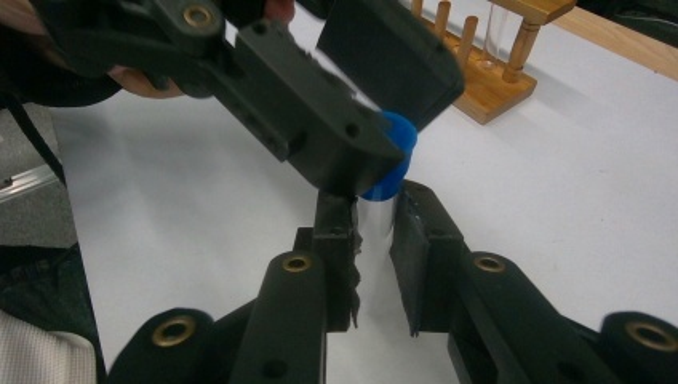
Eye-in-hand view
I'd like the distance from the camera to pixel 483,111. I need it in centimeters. 28.7cm.
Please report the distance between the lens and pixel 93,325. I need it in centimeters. 25.3cm.
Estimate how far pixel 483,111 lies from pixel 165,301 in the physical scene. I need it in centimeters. 27.5cm.
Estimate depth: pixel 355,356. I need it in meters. 0.194m.
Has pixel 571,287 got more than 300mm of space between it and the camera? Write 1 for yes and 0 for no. 0
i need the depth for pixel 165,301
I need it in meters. 0.217m.
